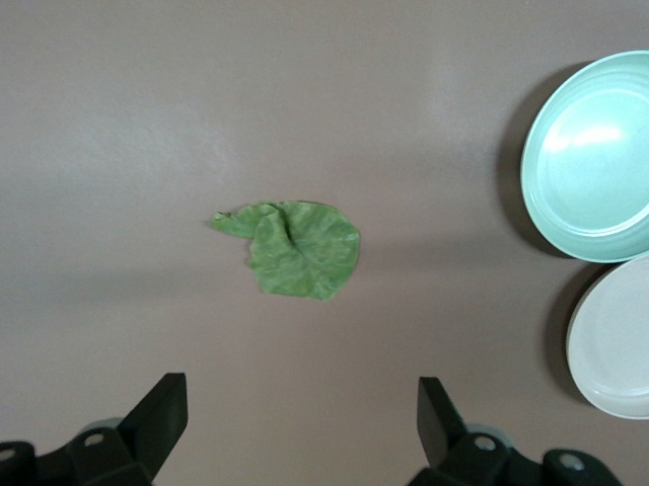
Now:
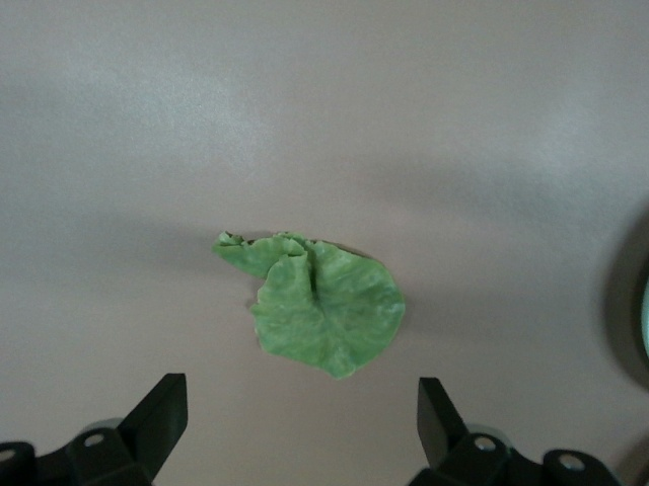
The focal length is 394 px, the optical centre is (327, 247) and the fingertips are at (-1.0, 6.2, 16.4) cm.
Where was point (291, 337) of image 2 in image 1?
[282, 277]
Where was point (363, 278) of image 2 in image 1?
[323, 221]
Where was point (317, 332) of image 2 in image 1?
[300, 268]
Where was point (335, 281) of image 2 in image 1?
[303, 227]
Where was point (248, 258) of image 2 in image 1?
[238, 225]
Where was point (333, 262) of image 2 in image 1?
[298, 213]
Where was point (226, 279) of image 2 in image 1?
[225, 246]
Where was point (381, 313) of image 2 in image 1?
[342, 242]
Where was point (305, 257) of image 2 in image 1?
[277, 214]
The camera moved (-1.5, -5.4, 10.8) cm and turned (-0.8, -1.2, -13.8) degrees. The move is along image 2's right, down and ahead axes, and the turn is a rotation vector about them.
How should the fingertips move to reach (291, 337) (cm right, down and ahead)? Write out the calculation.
Same point in image 1: (282, 277)
Lens distortion: small
Corrected for the turn = (282, 277) rotated by (0.8, 1.2, 13.8) degrees = (285, 261)
Disparity in y = 261 - 337 = -76 px
Pixels from centre = 261 - 247 = 14 px
Depth = (focal length * move down - pixels from centre * move ahead) / disparity = (394 * (-5.4) - 14 * 10.8) / (-76) = (-2127.6 - 151.2) / (-76) = -2278.8 / (-76) = 30.0 cm
Right of the camera = (x - centre x) * depth / focal length = (291 - 327) * 30.0 / 394 = -2.7 cm
Down from the camera = (y - centre y) * depth / focal length = (337 - 247) * 30.0 / 394 = 6.9 cm
From the fingertips = (right, down, depth) - fingertips = (-2.7, 6.9, 30.0) - (-1.0, 6.2, 16.4) = (-1.7, 0.7, 13.6) cm
Between the fingers? no
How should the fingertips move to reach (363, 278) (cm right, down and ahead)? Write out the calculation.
Same point in image 1: (323, 221)
Lens distortion: small
Corrected for the turn = (323, 221) rotated by (0.8, 1.2, 13.8) degrees = (338, 216)
Disparity in y = 216 - 278 = -62 px
Pixels from centre = 216 - 247 = -31 px
Depth = (focal length * move down - pixels from centre * move ahead) / disparity = (394 * (-5.4) - (-31) * 10.8) / (-62) = (-2127.6 - (-334.8)) / (-62) = -1792.8 / (-62) = 28.9 cm
Right of the camera = (x - centre x) * depth / focal length = (363 - 327) * 28.9 / 394 = 2.6 cm
Down from the camera = (y - centre y) * depth / focal length = (278 - 247) * 28.9 / 394 = 2.3 cm
From the fingertips = (right, down, depth) - fingertips = (2.6, 2.3, 28.9) - (-1.0, 6.2, 16.4) = (3.6, -3.9, 12.5) cm
Between the fingers? no
